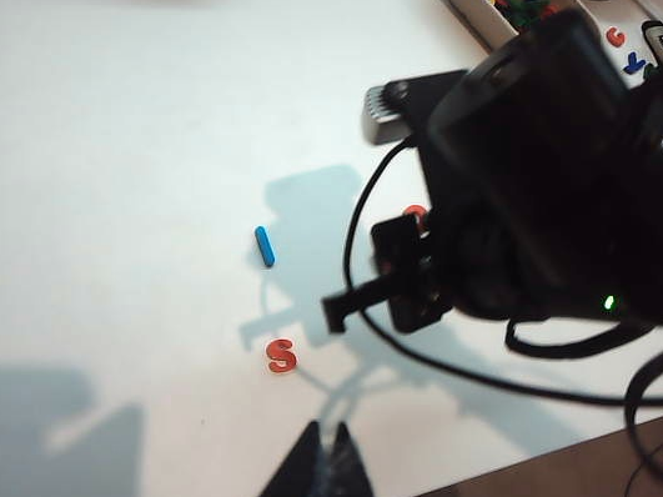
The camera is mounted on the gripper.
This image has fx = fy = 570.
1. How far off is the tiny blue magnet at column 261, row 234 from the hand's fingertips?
I'd put it at 354 millimeters.
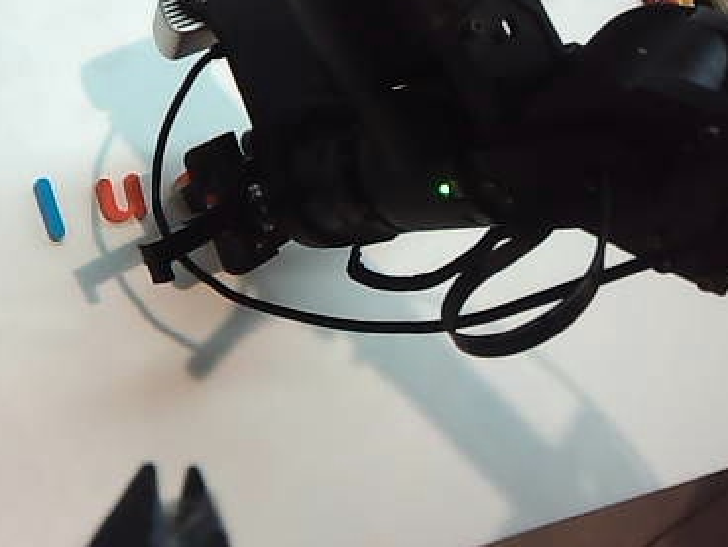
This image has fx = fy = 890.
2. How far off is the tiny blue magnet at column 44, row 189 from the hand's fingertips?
I'd put it at 357 millimeters.
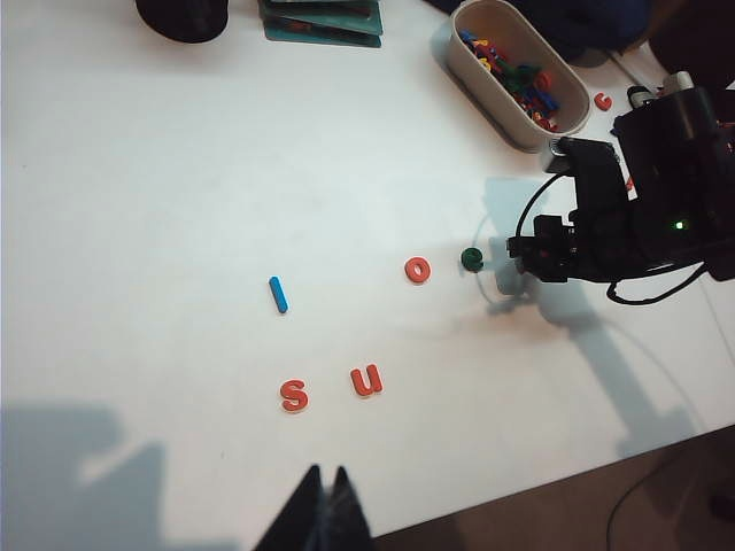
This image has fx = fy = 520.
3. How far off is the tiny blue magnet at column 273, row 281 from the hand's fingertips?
I'd put it at 354 millimeters.
